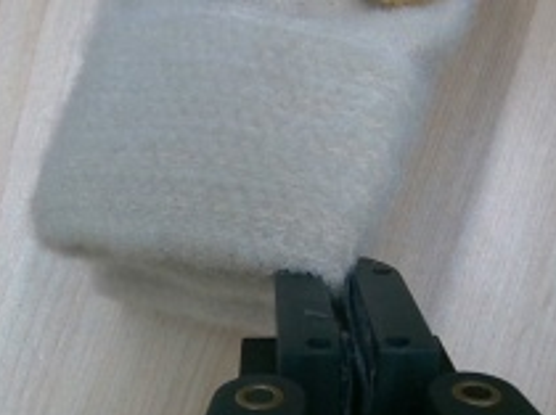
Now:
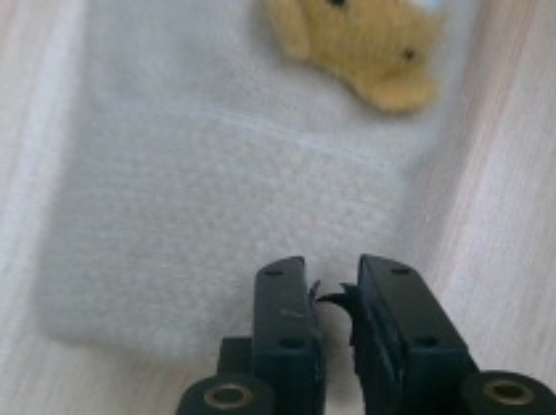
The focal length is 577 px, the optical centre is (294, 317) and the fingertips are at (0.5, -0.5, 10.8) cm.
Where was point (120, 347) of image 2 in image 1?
[149, 303]
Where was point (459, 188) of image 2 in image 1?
[469, 154]
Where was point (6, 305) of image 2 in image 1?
[45, 268]
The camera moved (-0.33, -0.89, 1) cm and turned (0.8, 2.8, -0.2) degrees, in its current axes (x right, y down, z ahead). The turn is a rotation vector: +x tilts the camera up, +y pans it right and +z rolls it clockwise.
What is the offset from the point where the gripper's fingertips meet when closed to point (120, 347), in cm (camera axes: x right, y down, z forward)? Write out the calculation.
Same point in image 1: (149, 303)
Lens distortion: small
Corrected for the turn = (149, 303) rotated by (-0.8, -2.8, 0.2) degrees = (119, 310)
Disparity in y = 310 − 347 = -37 px
Pixels from centre = 310 − 317 = -7 px
Depth = (focal length × move down − pixels from centre × move ahead) / disparity = (577 × (-0.89) − (-7) × 1) / (-37) = (-513.53 − (-7)) / (-37) = -506.53 / (-37) = 13.7 cm
Right of the camera = (x − centre x) × depth / focal length = (120 − 294) × 13.7 / 577 = -4.1 cm
Down from the camera = (y − centre y) × depth / focal length = (347 − 317) × 13.7 / 577 = 0.7 cm
Offset = (right, down, depth) − fingertips = (-4.1, 0.7, 13.7) − (0.5, -0.5, 10.8) = (-4.6, 1.2, 2.9) cm
Between the fingers? no
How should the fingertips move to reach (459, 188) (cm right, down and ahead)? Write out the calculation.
Same point in image 1: (469, 154)
Lens distortion: small
Corrected for the turn = (469, 154) rotated by (-0.8, -2.8, 0.2) degrees = (439, 165)
Disparity in y = 165 − 188 = -23 px
Pixels from centre = 165 − 317 = -152 px
Depth = (focal length × move down − pixels from centre × move ahead) / disparity = (577 × (-0.89) − (-152) × 1) / (-23) = (-513.53 − (-152)) / (-23) = -361.53 / (-23) = 15.7 cm
Right of the camera = (x − centre x) × depth / focal length = (459 − 294) × 15.7 / 577 = 4.5 cm
Down from the camera = (y − centre y) × depth / focal length = (188 − 317) × 15.7 / 577 = -3.5 cm
Offset = (right, down, depth) − fingertips = (4.5, -3.5, 15.7) − (0.5, -0.5, 10.8) = (4.0, -3.0, 4.9) cm
Between the fingers? no
